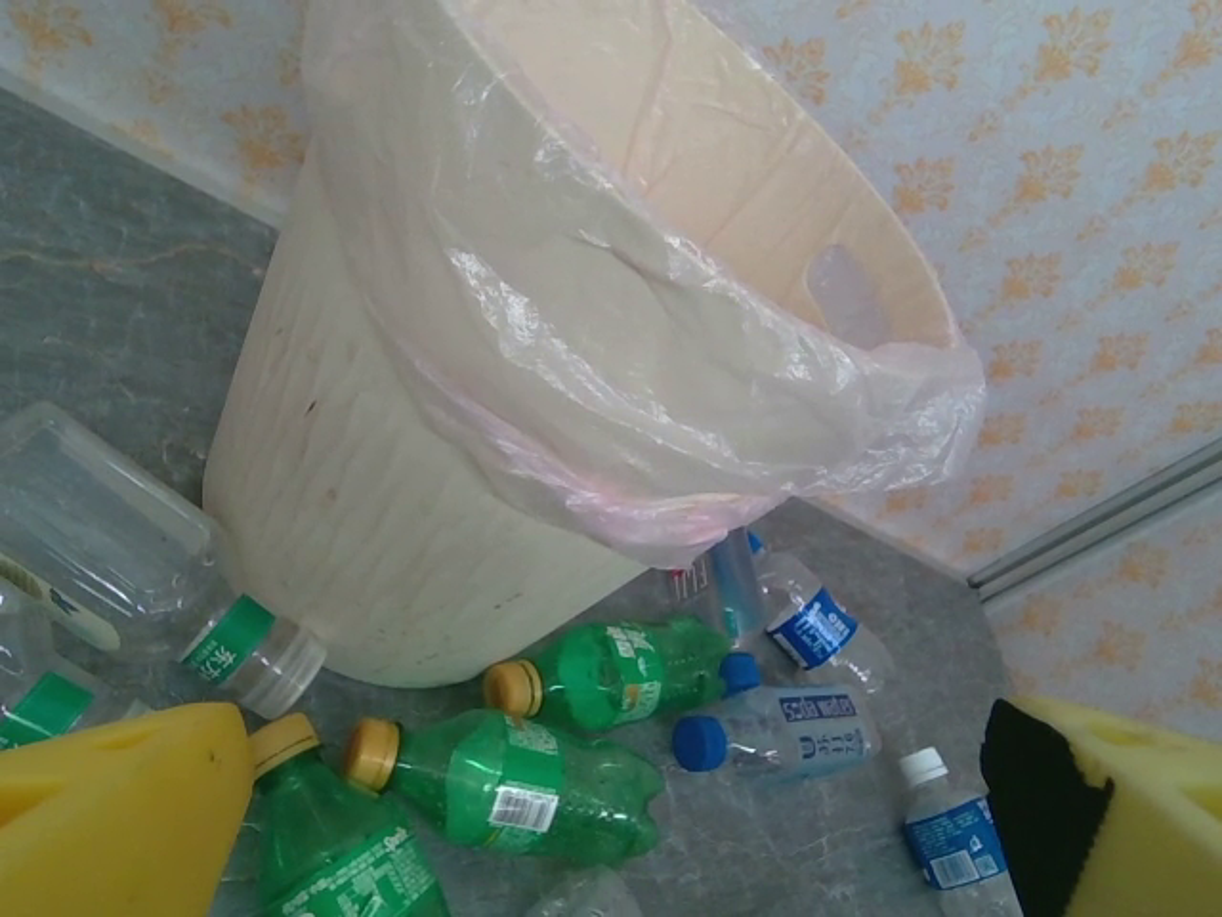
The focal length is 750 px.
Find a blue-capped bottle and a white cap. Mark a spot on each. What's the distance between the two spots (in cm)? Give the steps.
Blue-capped bottle: pixel (829, 644), depth ≈ 57.1 cm
White cap: pixel (923, 765), depth ≈ 56.5 cm
Difference in the image plane ≈ 11.4 cm
Depth difference = 57.1 - 56.5 = 0.6 cm
Total distance = √(difference in the image plane² + depth difference²) = √(11.4² + 0.6²) = 11.4 cm
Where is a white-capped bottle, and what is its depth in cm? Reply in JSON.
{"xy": [125, 558], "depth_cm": 30.3}
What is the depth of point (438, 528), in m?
0.28
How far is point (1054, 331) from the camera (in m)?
0.68
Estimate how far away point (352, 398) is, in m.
0.26
